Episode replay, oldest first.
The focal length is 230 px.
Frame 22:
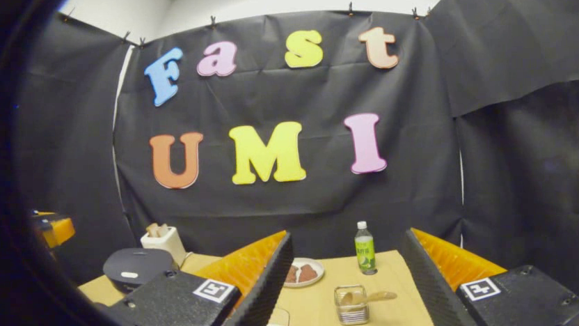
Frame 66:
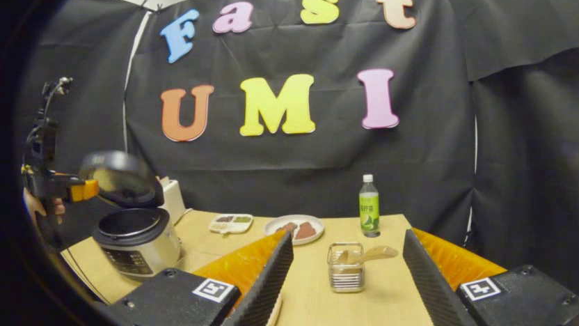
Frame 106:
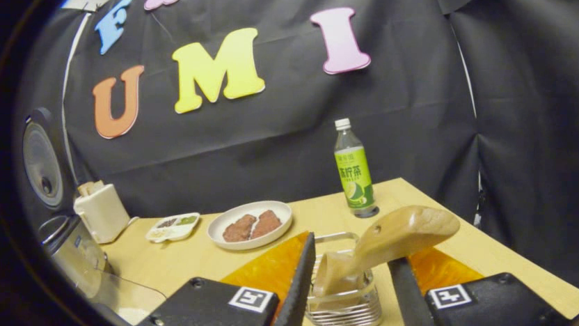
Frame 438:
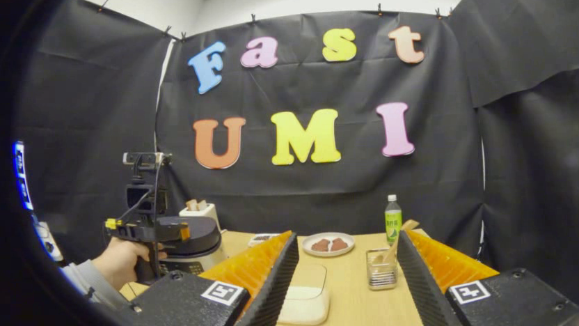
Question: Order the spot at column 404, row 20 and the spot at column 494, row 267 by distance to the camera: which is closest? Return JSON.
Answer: {"estimate": "spot at column 494, row 267"}

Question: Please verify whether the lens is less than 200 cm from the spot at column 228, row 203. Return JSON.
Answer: {"estimate": true}

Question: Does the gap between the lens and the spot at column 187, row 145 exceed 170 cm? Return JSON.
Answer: {"estimate": false}

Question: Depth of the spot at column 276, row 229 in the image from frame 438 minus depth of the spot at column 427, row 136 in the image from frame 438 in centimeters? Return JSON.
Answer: {"estimate_cm": 18.2}

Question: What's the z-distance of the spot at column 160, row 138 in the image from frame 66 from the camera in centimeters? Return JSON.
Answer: {"estimate_cm": 103.3}

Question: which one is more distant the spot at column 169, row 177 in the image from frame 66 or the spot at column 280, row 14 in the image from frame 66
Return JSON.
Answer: {"estimate": "spot at column 169, row 177 in the image from frame 66"}

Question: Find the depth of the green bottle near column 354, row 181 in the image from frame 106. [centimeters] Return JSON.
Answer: {"estimate_cm": 42.5}

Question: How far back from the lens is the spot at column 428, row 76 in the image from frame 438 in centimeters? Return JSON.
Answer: {"estimate_cm": 92.0}

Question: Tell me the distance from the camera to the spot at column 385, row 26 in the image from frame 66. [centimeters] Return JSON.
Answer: {"estimate_cm": 81.3}

